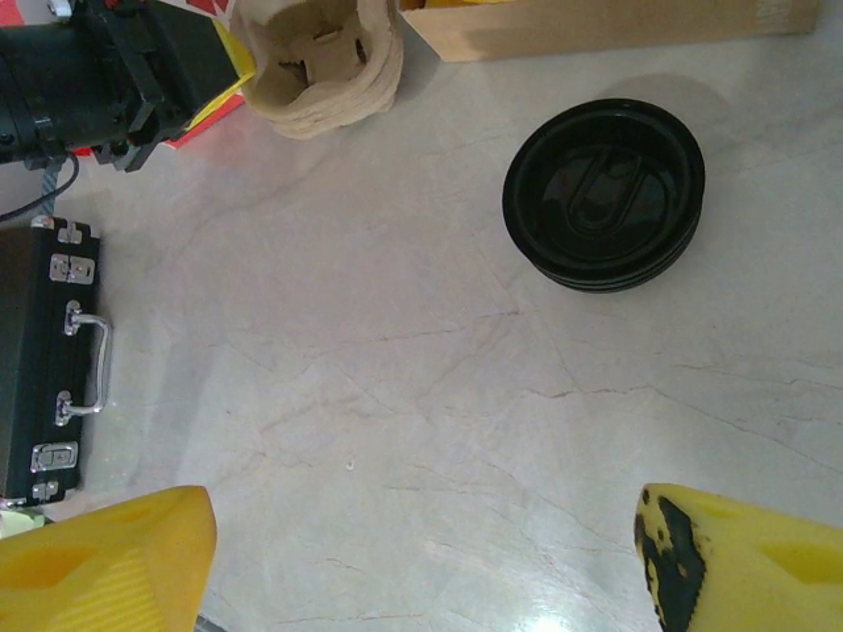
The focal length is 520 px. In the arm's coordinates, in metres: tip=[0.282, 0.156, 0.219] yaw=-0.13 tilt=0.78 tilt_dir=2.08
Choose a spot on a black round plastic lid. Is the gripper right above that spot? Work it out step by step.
Black round plastic lid: pixel (603, 187)
Going straight down, the gripper lands at: (625, 431)
Gap right in the picture ≈ 0.002 m
Gap up in the picture ≈ 0.122 m
Picture right, in the arm's axes = (cos(yaw), sin(yaw)) = (cos(-0.13), sin(-0.13)) = (0.992, -0.130)
Picture up, in the arm's axes = (-sin(yaw), cos(yaw)) = (0.130, 0.992)
Move = gap right · picture right + gap up · picture up = 0.002 · (0.992, -0.130) + 0.122 · (0.130, 0.992) = (0.018, 0.121) m
Target = tip + move = (0.282, 0.156) + (0.018, 0.121) = (0.300, 0.277) m
Length of the move = √(0.018² + 0.121²) = 0.122 m
Lined up (within 0.02 m)? 0.122 ≥ 0.02, so no
